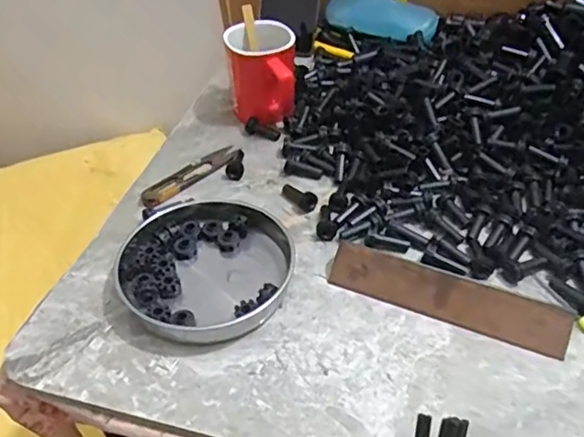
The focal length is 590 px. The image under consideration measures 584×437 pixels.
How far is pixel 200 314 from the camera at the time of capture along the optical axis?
465 mm

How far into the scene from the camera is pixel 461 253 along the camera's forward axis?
0.494m

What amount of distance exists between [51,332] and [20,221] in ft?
1.877

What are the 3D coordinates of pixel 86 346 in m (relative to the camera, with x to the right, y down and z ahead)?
(-0.157, 0.098, 0.449)

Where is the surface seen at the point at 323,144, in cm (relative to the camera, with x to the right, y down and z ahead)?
(3.4, -7.8, 62.3)

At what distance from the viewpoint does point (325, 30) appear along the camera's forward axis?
2.691 ft

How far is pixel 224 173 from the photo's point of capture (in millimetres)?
603

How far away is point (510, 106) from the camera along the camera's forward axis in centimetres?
61.6

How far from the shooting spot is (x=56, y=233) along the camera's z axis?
0.949 metres

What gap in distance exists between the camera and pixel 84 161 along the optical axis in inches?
39.37

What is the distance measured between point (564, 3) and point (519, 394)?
19.80 inches

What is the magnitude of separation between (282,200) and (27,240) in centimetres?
56.8

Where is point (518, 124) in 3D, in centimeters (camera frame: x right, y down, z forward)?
(23.3, -9.7, 60.5)

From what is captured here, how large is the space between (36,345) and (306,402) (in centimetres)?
21.3

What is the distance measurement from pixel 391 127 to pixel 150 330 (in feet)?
1.066

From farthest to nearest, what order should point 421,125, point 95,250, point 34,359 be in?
point 421,125, point 95,250, point 34,359

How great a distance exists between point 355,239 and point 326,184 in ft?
0.281

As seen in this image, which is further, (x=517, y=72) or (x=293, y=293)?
(x=517, y=72)

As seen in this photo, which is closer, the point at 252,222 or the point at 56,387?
the point at 56,387

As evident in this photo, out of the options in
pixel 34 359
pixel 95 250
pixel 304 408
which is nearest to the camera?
pixel 304 408

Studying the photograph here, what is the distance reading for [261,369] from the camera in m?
0.428

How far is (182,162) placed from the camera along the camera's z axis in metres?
0.623

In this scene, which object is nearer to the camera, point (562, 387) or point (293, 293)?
point (562, 387)
